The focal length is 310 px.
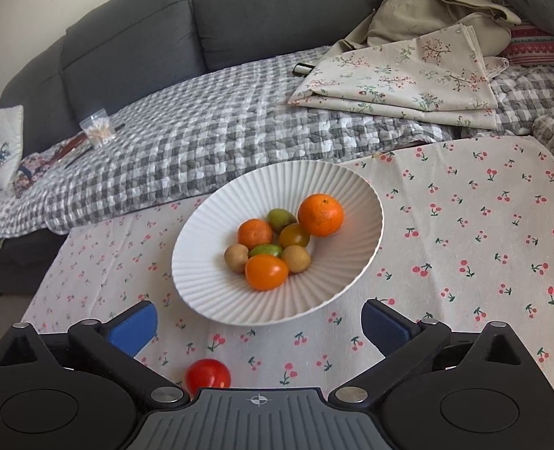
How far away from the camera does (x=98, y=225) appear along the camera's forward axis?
507mm

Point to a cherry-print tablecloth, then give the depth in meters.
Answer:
(491,239), 0.251 meters

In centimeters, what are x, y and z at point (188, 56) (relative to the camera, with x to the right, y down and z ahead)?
(-26.3, -51.7, 83.6)

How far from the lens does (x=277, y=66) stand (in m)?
0.696

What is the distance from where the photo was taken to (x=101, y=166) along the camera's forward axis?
1.732 feet

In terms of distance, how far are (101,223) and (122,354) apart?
0.518m

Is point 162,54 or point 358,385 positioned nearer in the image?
point 358,385

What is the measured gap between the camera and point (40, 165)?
83.6 cm

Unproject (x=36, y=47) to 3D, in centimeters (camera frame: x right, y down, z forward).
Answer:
(-113.0, -85.6, 98.6)

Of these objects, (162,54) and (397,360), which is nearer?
(397,360)

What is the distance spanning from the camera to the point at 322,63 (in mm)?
524

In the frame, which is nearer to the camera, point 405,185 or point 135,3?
point 405,185

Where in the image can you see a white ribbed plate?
(360, 197)

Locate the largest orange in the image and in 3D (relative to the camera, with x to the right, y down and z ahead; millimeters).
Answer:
[320, 214], at (39, -9, 284)

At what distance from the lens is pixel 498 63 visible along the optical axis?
0.363 m

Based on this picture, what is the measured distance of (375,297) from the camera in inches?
10.26

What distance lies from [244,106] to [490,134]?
1.279 feet

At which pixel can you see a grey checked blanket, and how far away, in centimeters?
[217, 138], 46.0 centimeters

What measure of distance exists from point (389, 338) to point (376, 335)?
0.034ft

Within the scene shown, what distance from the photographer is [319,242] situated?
312 mm

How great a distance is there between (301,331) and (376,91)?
12.76 inches
